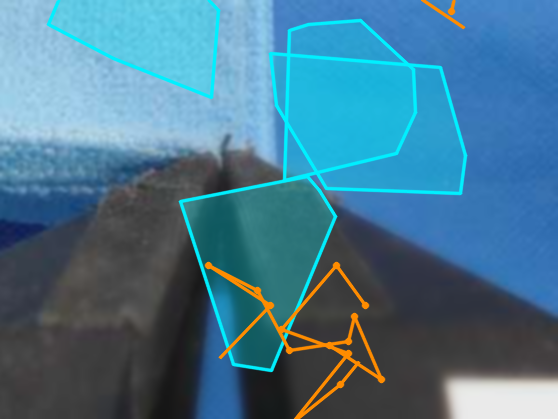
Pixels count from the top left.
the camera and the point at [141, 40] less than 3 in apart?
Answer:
no
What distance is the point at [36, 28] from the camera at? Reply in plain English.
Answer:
From the viewpoint of this photo, the point at [36, 28] is 6.9 in away.
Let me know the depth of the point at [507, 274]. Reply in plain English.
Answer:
Measured from the camera, the point at [507, 274] is 5.4 in away.
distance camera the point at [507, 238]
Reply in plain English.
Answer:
Seen from the camera, the point at [507, 238] lies at a depth of 5.3 in.
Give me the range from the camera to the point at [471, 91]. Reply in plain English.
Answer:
Looking through the camera, the point at [471, 91] is about 8.2 in away.
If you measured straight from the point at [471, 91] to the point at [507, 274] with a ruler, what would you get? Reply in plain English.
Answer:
The direct distance between the point at [471, 91] and the point at [507, 274] works out to 3.1 in.
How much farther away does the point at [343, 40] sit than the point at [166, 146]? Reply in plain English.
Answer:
The point at [343, 40] is farther from the camera than the point at [166, 146] by 1.4 in.
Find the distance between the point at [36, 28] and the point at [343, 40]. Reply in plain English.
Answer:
Going straight from the point at [36, 28] to the point at [343, 40] covers 2.3 in.
